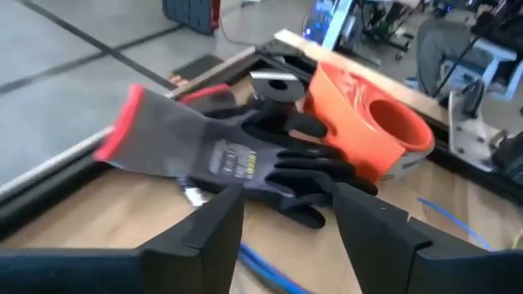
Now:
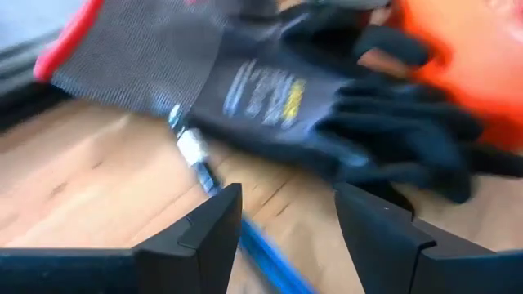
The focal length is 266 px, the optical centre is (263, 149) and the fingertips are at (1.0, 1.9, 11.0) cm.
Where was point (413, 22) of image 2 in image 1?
[316, 110]
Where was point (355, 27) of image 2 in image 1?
[284, 114]
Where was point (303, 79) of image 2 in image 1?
[255, 149]
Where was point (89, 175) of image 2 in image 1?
[131, 219]
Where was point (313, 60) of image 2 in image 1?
[260, 137]
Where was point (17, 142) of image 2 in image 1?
[80, 201]
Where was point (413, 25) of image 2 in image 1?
[316, 112]
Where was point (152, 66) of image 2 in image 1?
[165, 146]
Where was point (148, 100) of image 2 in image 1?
[164, 167]
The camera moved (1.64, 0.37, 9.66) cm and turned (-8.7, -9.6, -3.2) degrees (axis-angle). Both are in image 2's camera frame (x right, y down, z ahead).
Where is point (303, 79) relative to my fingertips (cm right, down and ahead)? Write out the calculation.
Match in image 1: (255, 149)
Lens distortion: small
With the camera's turn undone = (255, 149) rotated by (8.7, 9.6, 3.2) degrees = (301, 109)
Shift in y = 109 - 79 = 30 px
Pixels from centre = 109 - 149 = -40 px
Depth = (focal length * move down - pixels from centre * move ahead) / shift = (266 * 0.37 - (-40) * 9.66) / 30 = (98.42 - (-386.4)) / 30 = 484.82 / 30 = 16.2 cm
Right of the camera = (x - centre x) * depth / focal length = (303 - 263) * 16.2 / 266 = 2.4 cm
Down from the camera = (y - centre y) * depth / focal length = (79 - 149) * 16.2 / 266 = -4.3 cm
Offset = (right, down, depth) - fingertips = (2.4, -4.3, 16.2) - (1.0, 1.9, 11.0) = (1.4, -6.2, 5.2) cm
Between the fingers? no
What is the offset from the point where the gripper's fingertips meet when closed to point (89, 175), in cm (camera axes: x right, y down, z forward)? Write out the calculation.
Match in image 1: (131, 219)
Lens distortion: small
With the camera's turn undone = (131, 219) rotated by (8.7, 9.6, 3.2) degrees = (183, 168)
Shift in x = 183 - 89 = 94 px
Pixels from centre = 183 - 263 = -80 px
Depth = (focal length * move right - pixels from centre * move ahead) / shift = (266 * 1.64 - (-80) * 9.66) / 94 = (436.24 - (-772.8)) / 94 = 1209.04 / 94 = 12.9 cm
Right of the camera = (x - centre x) * depth / focal length = (89 - 263) * 12.9 / 266 = -8.4 cm
Down from the camera = (y - centre y) * depth / focal length = (175 - 149) * 12.9 / 266 = 1.3 cm
Offset = (right, down, depth) - fingertips = (-8.4, 1.3, 12.9) - (1.0, 1.9, 11.0) = (-9.4, -0.6, 1.9) cm
Between the fingers? no
